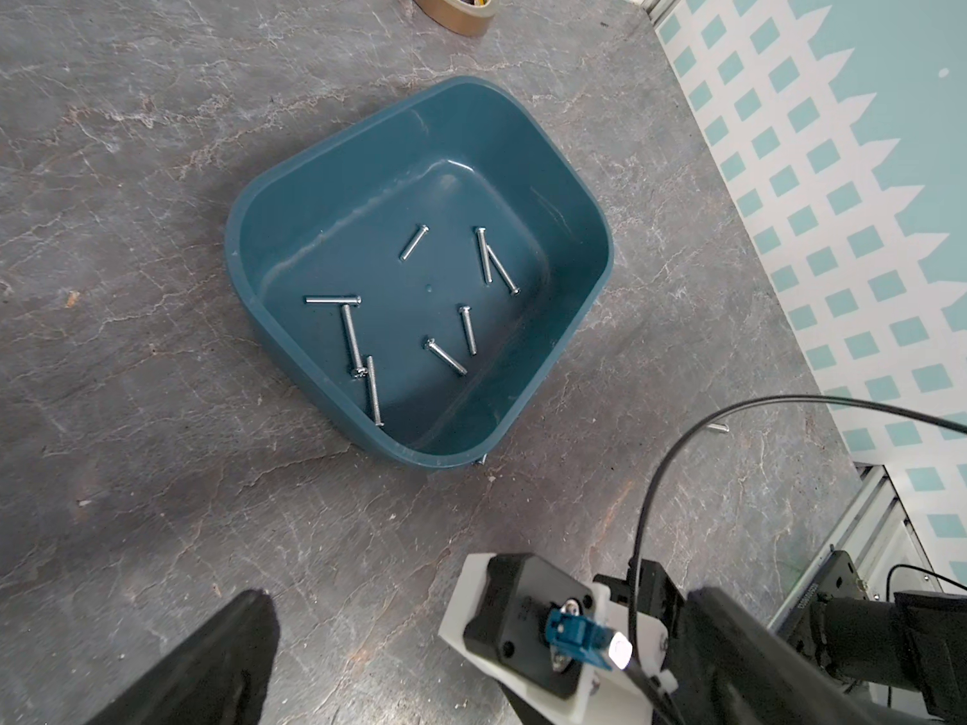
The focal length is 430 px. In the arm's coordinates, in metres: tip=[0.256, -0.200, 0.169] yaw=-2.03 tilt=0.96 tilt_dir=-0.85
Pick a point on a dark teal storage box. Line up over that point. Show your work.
Dark teal storage box: at (452, 162)
Spot straight below the gripper: (325, 586)
Offset right in the image: about 0.057 m
Offset up in the image: about 0.286 m
Image right, in the arm's axes = (cos(yaw), sin(yaw)) = (cos(-2.03), sin(-2.03)) = (-0.443, -0.896)
Image up, in the arm's axes = (-sin(yaw), cos(yaw)) = (0.896, -0.443)
Move = offset right * image right + offset up * image up = 0.057 * (-0.443, -0.896) + 0.286 * (0.896, -0.443) = (0.231, -0.178) m
Goal = tip + move = (0.256, -0.200) + (0.231, -0.178) = (0.487, -0.378) m
Length of the move = sqrt(0.231^2 + (-0.178)^2) = 0.292 m
Lined up before the move (within 0.02 m)? 0.292 >= 0.02, so no
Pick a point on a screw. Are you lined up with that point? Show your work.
Screw: at (430, 343)
Spot straight below the gripper: (325, 586)
Offset right in the image: about 0.048 m
Offset up in the image: about 0.136 m
Image right, in the arm's axes = (cos(yaw), sin(yaw)) = (cos(-2.03), sin(-2.03)) = (-0.443, -0.896)
Image up, in the arm's axes = (-sin(yaw), cos(yaw)) = (0.896, -0.443)
Move = offset right * image right + offset up * image up = 0.048 * (-0.443, -0.896) + 0.136 * (0.896, -0.443) = (0.101, -0.103) m
Goal = tip + move = (0.256, -0.200) + (0.101, -0.103) = (0.357, -0.303) m
Length of the move = sqrt(0.101^2 + (-0.103)^2) = 0.144 m
Lined up (within 0.02 m)? 0.144 >= 0.02, so no
